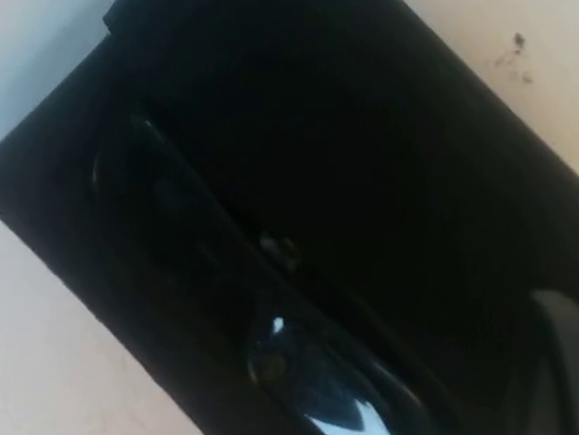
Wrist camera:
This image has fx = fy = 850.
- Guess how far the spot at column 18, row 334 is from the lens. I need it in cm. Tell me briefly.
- The distance between the lens and the spot at column 18, row 334 is 30.7 cm.
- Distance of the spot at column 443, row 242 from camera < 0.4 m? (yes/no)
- yes
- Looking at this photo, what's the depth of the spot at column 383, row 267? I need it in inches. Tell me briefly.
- The depth of the spot at column 383, row 267 is 9.7 in.
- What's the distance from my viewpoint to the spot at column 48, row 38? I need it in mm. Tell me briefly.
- The depth of the spot at column 48, row 38 is 302 mm.
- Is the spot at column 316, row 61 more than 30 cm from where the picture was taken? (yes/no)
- no
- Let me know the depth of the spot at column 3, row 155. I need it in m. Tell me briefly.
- The depth of the spot at column 3, row 155 is 0.264 m.
